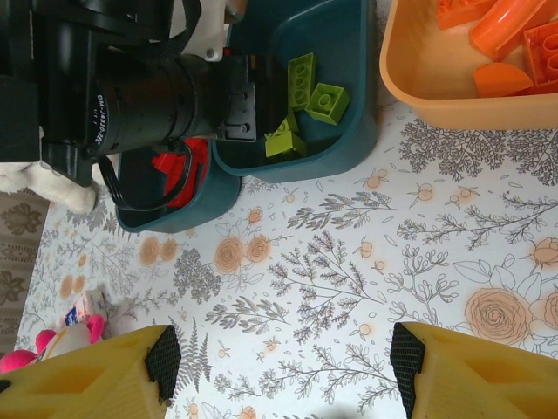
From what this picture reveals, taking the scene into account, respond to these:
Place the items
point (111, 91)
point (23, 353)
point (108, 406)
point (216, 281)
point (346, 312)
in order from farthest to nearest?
point (23, 353), point (216, 281), point (346, 312), point (111, 91), point (108, 406)

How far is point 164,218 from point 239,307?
123 mm

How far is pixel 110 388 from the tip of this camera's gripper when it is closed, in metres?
0.046

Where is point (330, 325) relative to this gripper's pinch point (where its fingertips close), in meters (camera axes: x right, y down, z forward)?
(0.042, 0.067, 0.208)

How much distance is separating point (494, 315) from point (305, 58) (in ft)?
1.007

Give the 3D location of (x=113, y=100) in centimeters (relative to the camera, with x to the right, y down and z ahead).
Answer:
(-7.9, -5.1, 15.9)

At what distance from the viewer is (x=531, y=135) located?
0.254 meters

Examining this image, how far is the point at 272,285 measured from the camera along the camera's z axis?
1.131 ft

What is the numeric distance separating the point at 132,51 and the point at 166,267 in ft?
1.040

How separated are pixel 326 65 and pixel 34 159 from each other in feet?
1.021

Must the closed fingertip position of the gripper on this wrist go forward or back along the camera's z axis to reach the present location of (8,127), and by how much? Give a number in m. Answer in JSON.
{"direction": "forward", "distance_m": 0.040}

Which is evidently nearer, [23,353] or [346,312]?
[346,312]

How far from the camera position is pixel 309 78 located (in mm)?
365

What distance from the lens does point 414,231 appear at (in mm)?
282

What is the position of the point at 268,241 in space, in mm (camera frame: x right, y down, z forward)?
(-14, 34, 363)

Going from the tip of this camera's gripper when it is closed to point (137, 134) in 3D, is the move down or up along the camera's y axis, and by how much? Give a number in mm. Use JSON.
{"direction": "up", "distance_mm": 75}

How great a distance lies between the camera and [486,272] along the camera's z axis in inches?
9.71

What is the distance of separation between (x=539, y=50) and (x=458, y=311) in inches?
7.83

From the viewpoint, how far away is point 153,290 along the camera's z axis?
444 millimetres

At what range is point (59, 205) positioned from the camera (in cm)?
66.1

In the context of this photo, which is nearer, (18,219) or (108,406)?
(108,406)

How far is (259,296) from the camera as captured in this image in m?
0.350

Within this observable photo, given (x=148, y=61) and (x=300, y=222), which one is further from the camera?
(x=300, y=222)

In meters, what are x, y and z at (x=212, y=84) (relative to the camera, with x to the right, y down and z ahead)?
(-0.046, -0.083, 0.225)

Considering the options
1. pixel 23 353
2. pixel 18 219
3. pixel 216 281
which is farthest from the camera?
pixel 18 219

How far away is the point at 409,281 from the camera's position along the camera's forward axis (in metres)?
0.274

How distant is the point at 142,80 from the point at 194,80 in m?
0.041
